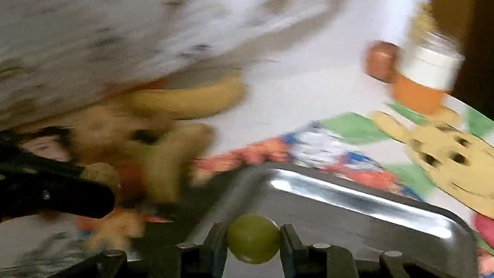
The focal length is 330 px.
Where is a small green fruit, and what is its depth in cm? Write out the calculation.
Pixel: (253, 238)
Edge pixels: (253, 214), (253, 264)
Span in pixels = 264 - 214 = 50 px
Actual span ≈ 2.2 cm
Depth = focal length · actual span / span in pixels = 330 · 2.2 / 50 = 14.5 cm
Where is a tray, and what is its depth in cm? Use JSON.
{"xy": [360, 207], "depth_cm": 25.8}
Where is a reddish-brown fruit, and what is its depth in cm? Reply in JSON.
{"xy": [380, 61], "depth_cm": 45.7}
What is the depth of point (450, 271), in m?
0.205
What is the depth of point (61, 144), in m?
0.301
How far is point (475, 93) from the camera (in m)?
0.517
